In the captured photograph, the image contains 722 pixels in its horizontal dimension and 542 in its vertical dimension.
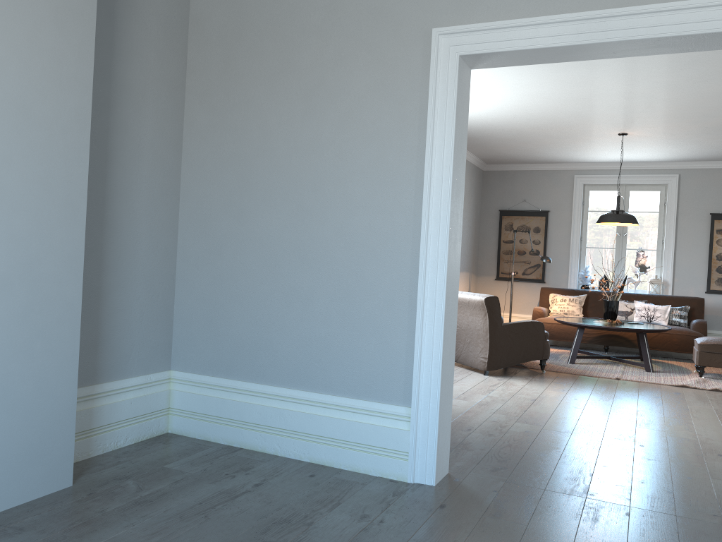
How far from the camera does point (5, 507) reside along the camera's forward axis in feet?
8.12

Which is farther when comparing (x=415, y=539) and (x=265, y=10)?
(x=265, y=10)

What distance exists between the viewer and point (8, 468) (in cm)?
248

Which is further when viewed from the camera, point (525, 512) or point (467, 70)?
point (467, 70)

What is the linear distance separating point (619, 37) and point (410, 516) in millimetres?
2229

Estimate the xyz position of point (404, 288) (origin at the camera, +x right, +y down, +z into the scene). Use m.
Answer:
(0.22, 0.11, 3.10)

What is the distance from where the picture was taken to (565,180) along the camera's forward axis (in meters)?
9.71

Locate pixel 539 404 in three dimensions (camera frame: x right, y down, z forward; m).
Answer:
(1.42, 1.09, 4.97)

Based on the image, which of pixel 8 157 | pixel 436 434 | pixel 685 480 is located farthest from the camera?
pixel 685 480

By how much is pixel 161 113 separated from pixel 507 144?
5.84 m

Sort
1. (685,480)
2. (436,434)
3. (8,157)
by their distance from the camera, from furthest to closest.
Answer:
(685,480) → (436,434) → (8,157)

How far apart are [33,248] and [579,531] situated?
2.51 m

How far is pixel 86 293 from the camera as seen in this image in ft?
10.2

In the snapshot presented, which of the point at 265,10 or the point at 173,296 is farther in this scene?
the point at 173,296

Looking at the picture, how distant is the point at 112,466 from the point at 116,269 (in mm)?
990

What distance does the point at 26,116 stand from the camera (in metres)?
2.46

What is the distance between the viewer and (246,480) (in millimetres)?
2937

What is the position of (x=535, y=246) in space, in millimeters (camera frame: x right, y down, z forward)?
(2748, -319, 9846)

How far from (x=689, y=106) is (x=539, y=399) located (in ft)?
10.9

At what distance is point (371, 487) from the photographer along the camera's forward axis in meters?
2.95

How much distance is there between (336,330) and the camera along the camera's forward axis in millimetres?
3254

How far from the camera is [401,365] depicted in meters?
3.10

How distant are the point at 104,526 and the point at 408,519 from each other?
1.20 meters
